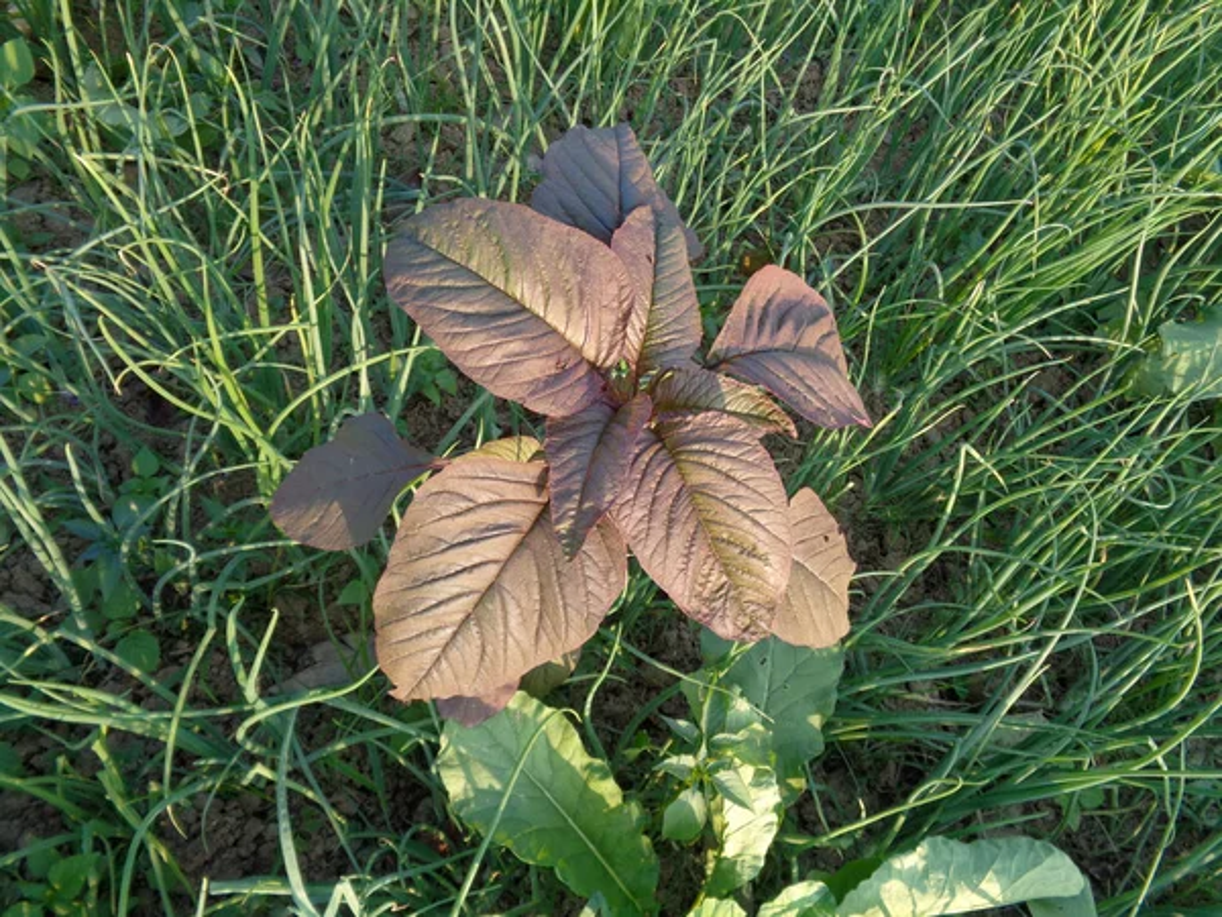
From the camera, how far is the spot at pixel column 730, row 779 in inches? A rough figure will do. Maybe 26 in.
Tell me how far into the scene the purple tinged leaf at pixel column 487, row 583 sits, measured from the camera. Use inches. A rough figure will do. I'd say 23 in.
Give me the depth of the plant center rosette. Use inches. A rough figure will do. Around 23 in.
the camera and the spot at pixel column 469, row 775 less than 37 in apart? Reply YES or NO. YES
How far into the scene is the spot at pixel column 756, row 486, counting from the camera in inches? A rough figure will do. 23 in or so.
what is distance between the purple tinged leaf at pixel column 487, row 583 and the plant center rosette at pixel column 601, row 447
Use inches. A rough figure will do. Roughly 3 in.
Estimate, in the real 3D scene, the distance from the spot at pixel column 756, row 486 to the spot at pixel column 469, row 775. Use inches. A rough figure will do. Around 8 in.
